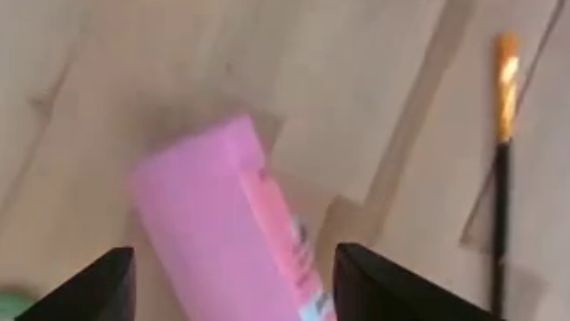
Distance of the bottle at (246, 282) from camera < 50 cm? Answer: yes
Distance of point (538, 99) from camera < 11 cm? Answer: no
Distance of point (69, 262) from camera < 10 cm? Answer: no
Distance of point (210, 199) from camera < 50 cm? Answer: yes
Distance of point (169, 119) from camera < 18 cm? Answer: no
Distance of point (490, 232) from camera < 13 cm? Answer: no
